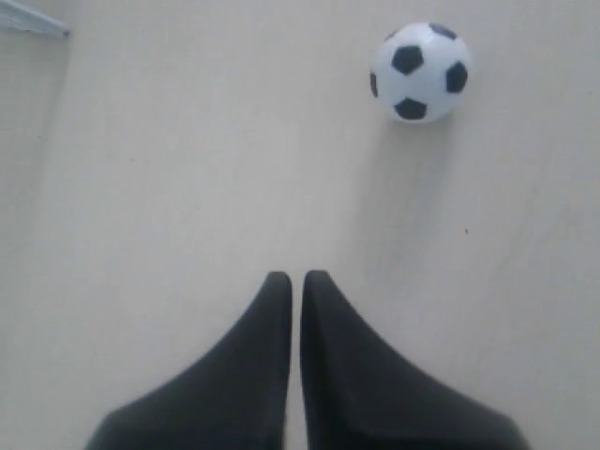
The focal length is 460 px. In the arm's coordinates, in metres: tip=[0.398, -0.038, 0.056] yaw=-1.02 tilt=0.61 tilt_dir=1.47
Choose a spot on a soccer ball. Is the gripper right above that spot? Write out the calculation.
Soccer ball: pixel (419, 72)
Where the gripper would land: (393, 283)
Offset right in the image ≈ 0.018 m
Offset up in the image ≈ 0.075 m
Image right, in the arm's axes = (cos(yaw), sin(yaw)) = (cos(-1.02), sin(-1.02)) = (0.523, -0.852)
Image up, in the arm's axes = (-sin(yaw), cos(yaw)) = (0.852, 0.523)
Move = offset right · image right + offset up · image up = 0.018 · (0.523, -0.852) + 0.075 · (0.852, 0.523) = (0.073, 0.024) m
New position = tip + move = (0.398, -0.038) + (0.073, 0.024) = (0.471, -0.014) m
Length of the move = √(0.073² + 0.024²) = 0.077 m
Lined up (within 0.02 m)? 0.077 ≥ 0.02, so no
